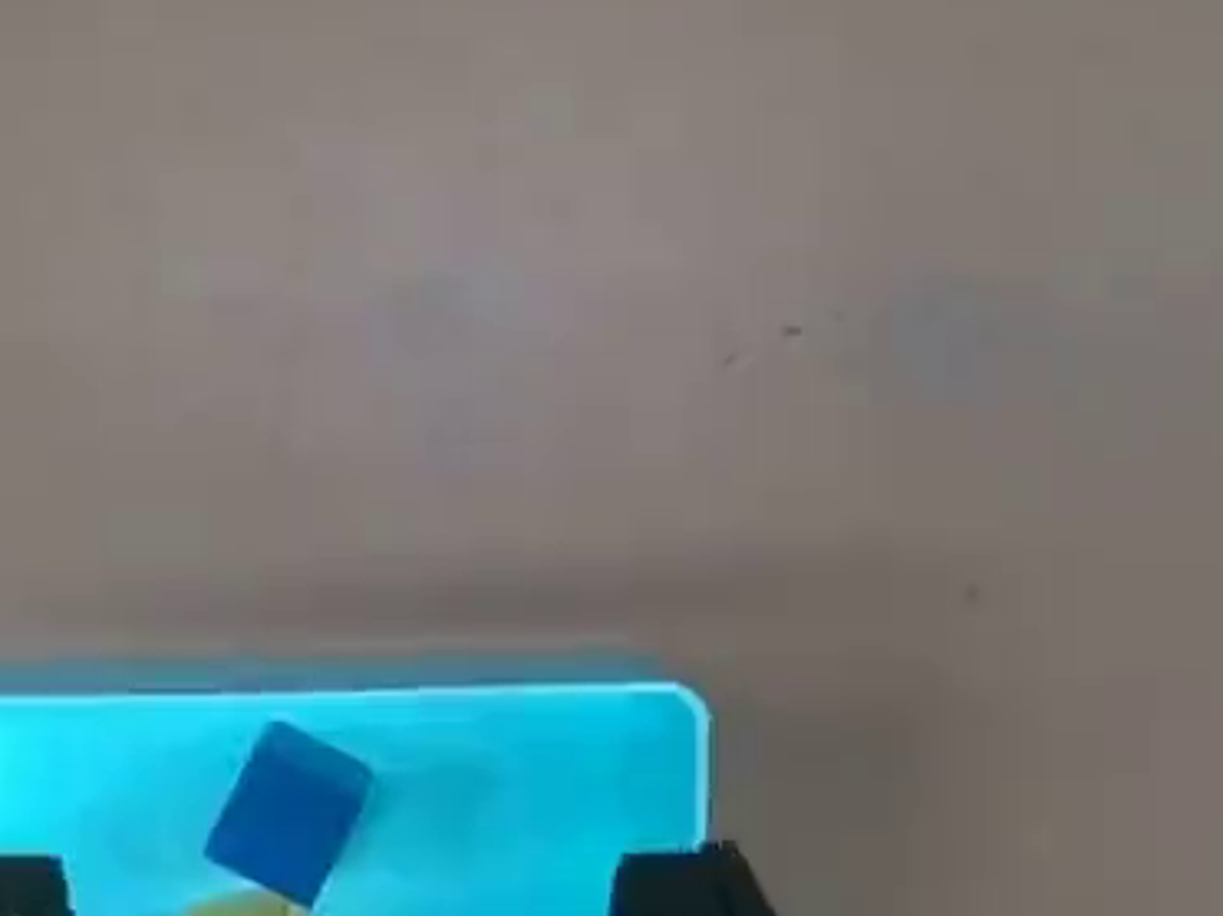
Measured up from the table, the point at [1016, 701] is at 0.000 m.
